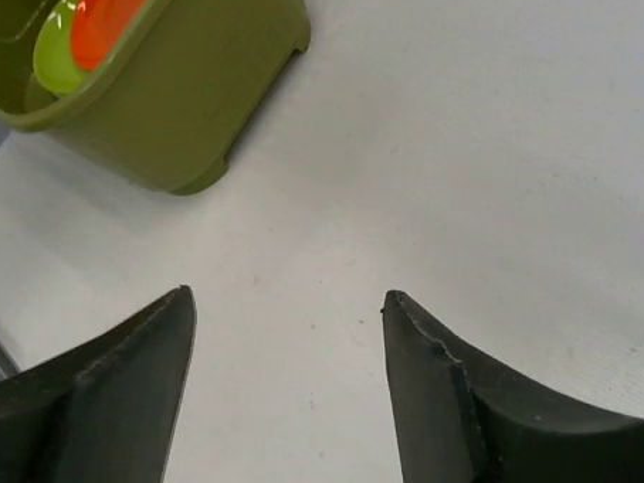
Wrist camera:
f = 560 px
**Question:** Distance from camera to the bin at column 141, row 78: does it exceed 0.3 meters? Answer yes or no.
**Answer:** yes

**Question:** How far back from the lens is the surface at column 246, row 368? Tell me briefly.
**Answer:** Somewhere near 0.422 meters.

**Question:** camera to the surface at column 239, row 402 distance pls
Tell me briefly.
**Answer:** Somewhere near 0.413 meters.

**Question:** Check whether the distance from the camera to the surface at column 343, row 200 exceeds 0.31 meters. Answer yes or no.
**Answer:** yes

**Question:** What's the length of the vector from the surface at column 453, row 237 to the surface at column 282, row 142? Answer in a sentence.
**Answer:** It's about 0.183 meters.

